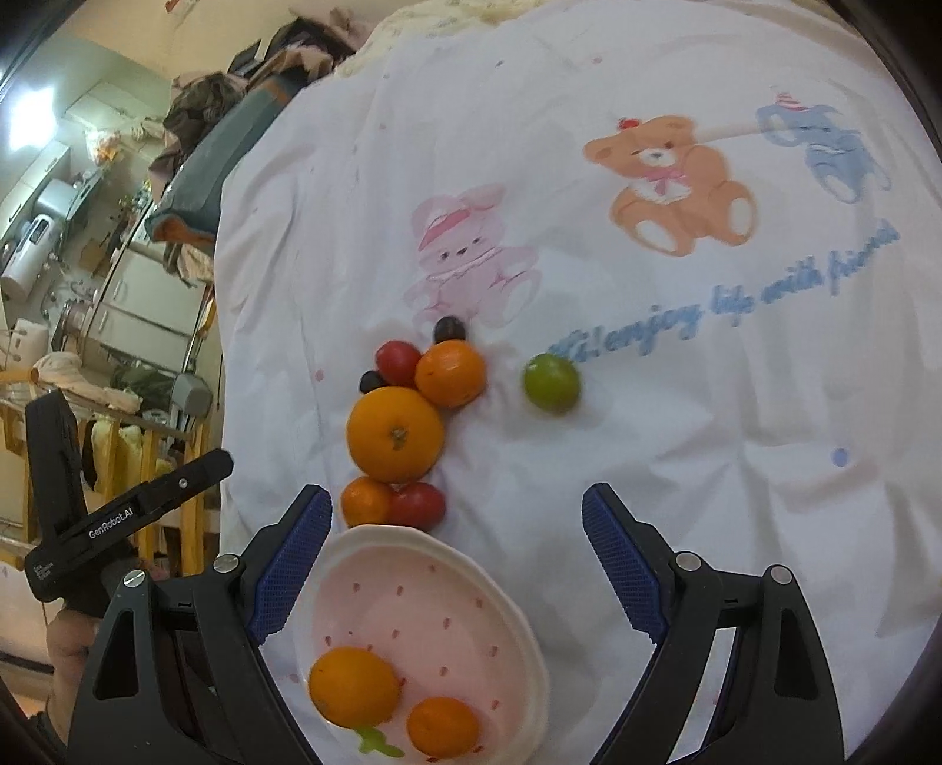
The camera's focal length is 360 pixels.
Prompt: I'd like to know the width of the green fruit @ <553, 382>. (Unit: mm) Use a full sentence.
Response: The true width of the green fruit @ <553, 382> is 34 millimeters.

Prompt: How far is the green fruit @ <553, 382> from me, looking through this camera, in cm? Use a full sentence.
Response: From the viewpoint of this photo, the green fruit @ <553, 382> is 18 centimeters away.

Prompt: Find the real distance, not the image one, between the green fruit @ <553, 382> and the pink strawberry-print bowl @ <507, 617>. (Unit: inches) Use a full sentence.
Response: The real-world distance between the green fruit @ <553, 382> and the pink strawberry-print bowl @ <507, 617> is approximately 5 inches.

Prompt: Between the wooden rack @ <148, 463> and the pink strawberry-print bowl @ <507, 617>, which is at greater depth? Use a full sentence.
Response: Between the pink strawberry-print bowl @ <507, 617> and the wooden rack @ <148, 463>, the one that lies farther from the camera is the wooden rack.

